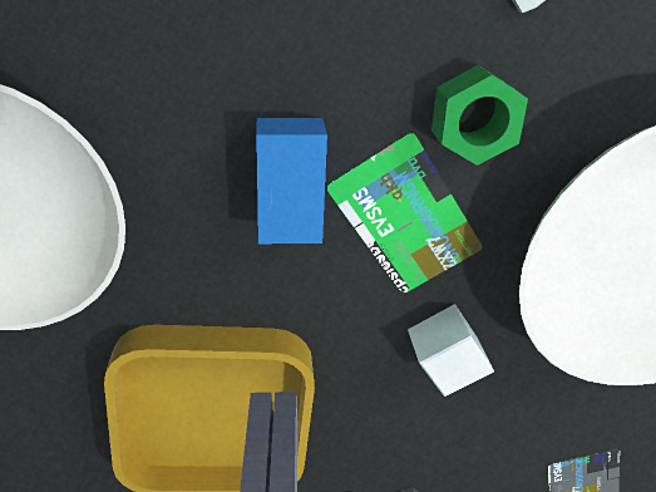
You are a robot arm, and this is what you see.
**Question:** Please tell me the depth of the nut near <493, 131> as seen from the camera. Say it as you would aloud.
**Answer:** Two hundred ninety-seven millimetres.

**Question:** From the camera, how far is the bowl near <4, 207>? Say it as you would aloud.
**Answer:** Two hundred ninety-eight millimetres.

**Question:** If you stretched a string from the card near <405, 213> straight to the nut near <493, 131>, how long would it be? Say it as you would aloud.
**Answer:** Sixty-four millimetres.

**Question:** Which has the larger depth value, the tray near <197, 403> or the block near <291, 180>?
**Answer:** The tray.

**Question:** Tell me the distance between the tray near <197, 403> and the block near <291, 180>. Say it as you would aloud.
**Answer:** One hundred seventy-seven millimetres.

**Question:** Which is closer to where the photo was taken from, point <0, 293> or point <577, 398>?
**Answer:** Point <0, 293>.

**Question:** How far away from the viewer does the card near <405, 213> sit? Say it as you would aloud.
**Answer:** Three hundred twenty-seven millimetres.

